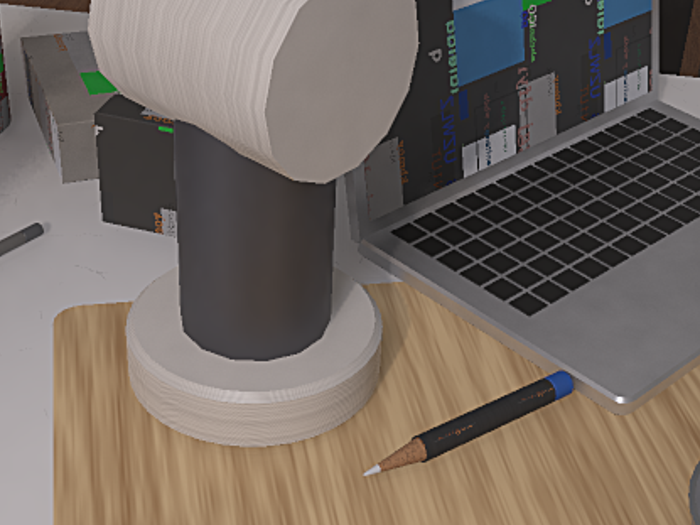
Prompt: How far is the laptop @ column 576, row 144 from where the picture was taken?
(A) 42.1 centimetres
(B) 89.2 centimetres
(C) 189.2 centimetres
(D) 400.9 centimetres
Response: B

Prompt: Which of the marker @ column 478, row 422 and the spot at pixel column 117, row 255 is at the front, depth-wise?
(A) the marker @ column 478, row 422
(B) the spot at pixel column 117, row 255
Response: A

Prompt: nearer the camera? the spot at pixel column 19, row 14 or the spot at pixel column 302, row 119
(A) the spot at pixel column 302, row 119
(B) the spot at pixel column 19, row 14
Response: A

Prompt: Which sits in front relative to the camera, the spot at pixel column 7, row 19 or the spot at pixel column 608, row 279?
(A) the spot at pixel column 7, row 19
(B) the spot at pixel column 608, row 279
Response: B

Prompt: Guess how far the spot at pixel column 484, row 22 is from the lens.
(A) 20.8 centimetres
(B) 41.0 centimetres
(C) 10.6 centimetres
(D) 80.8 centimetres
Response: D

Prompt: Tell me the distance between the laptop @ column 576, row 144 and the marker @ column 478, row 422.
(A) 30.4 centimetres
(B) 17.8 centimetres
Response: A

